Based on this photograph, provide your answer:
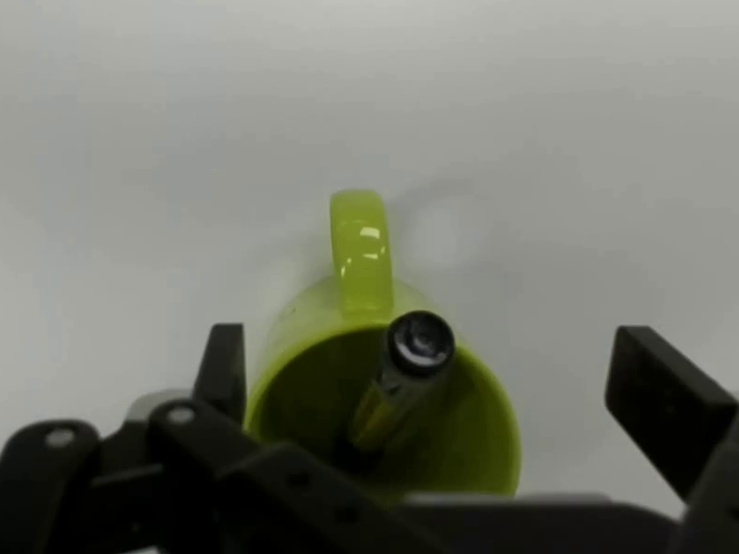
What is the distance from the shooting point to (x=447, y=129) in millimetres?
282

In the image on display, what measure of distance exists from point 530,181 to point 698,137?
6.9 cm

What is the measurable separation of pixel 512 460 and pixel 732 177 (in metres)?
0.166

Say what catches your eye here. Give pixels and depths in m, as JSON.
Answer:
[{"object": "dark pen", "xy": [420, 345], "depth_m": 0.178}]

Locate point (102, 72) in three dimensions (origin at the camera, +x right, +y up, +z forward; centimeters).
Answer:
(-10.8, 8.3, 26.8)

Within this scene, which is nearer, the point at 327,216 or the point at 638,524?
the point at 638,524

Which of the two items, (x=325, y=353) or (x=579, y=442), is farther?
(x=579, y=442)

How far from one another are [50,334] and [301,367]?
11.0cm

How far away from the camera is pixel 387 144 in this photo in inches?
11.06

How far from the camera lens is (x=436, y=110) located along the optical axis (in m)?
0.280

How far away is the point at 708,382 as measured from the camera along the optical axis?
0.447ft

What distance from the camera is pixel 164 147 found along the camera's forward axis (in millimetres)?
274

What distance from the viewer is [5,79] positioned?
26.5cm

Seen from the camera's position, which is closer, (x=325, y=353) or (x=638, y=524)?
(x=638, y=524)

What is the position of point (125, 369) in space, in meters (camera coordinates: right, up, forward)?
(-0.107, -0.040, 0.289)

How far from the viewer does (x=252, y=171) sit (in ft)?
0.914

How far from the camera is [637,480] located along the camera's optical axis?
31.4 centimetres

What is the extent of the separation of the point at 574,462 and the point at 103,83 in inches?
10.17
